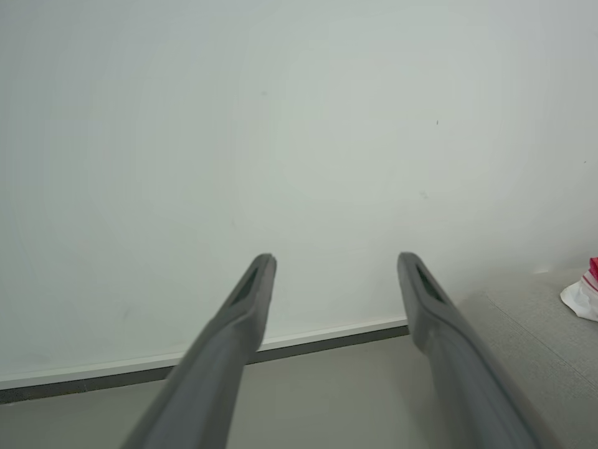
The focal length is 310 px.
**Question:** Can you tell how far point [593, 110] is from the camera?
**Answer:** 71.2 cm

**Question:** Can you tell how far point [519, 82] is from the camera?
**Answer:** 62.7 cm

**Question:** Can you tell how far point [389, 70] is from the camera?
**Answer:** 55.3 cm

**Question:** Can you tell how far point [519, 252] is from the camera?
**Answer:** 87.3 cm

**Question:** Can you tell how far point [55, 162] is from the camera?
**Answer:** 48.5 cm

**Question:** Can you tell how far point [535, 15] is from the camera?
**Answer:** 57.4 cm

